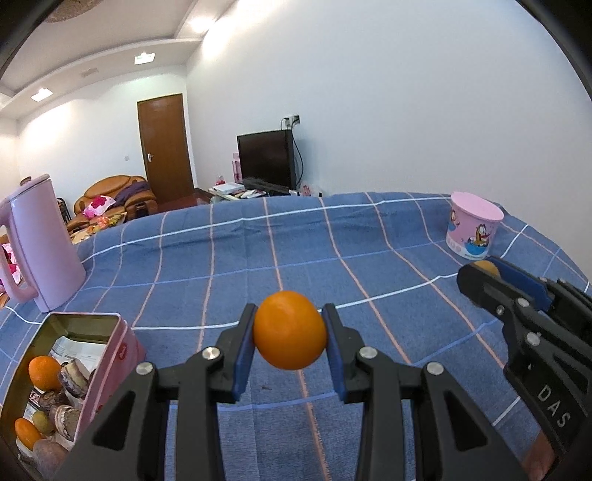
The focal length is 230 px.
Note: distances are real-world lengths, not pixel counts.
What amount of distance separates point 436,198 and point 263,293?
1.209ft

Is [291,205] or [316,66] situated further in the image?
[316,66]

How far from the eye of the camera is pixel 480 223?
24.3cm

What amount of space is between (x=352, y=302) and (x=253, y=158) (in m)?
1.834

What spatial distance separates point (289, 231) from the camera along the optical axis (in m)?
0.335

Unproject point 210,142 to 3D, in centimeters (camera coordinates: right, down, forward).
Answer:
(-113.6, -159.3, 284.2)

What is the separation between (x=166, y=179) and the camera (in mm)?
3575

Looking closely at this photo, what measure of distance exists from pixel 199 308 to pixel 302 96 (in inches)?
63.17

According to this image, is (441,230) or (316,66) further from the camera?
(316,66)

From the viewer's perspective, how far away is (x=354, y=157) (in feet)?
3.978

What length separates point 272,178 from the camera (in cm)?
170.8

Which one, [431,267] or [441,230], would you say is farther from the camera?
[441,230]

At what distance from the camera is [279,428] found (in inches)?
4.78

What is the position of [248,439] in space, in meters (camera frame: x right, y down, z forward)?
(-0.028, 0.126, 0.113)

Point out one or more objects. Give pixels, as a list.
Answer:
- pink tin box [107, 373]
- pink kettle [40, 244]
- fruit [486, 267]

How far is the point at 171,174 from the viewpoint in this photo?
3593mm

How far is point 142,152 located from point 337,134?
3580 mm

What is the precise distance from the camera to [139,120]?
2.794 meters
